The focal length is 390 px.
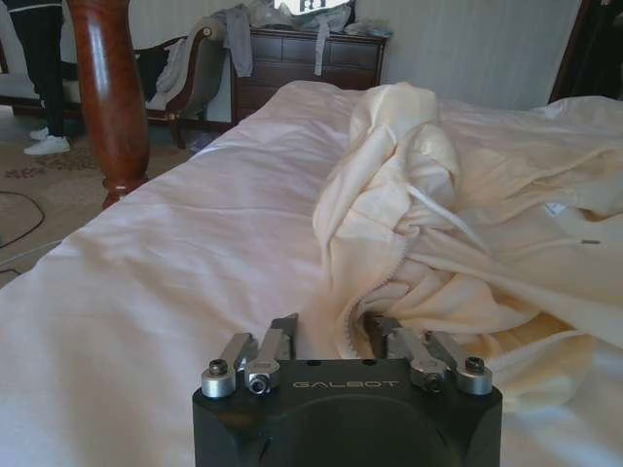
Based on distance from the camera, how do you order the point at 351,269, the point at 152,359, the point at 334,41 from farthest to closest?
the point at 334,41
the point at 351,269
the point at 152,359

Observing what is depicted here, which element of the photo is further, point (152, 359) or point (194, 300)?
point (194, 300)

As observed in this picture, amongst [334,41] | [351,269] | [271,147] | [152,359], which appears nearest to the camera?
[152,359]

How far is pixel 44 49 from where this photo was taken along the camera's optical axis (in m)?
2.374

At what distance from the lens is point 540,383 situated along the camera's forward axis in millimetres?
188

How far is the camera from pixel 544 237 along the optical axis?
316 millimetres

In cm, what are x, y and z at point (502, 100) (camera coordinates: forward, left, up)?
(342.4, -170.0, 124.0)

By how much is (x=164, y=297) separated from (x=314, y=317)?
95 mm

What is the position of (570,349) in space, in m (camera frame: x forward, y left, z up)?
(0.213, -0.144, -0.062)

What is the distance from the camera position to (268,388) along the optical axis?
0.123m

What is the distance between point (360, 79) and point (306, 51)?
18.28 inches

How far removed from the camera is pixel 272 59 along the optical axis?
2916 millimetres

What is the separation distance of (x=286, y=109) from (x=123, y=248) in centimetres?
73.9

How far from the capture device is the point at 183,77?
276.5 centimetres

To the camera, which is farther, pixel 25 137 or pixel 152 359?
pixel 25 137

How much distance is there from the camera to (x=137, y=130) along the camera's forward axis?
0.649m

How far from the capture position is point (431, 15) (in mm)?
3168

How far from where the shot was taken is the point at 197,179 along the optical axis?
0.428 m

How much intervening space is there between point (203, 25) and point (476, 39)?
2.234m

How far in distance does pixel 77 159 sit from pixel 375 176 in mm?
2825

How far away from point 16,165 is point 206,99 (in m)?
1.442

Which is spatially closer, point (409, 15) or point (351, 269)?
point (351, 269)

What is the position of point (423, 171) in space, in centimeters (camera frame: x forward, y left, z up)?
(27.5, -7.9, 4.8)
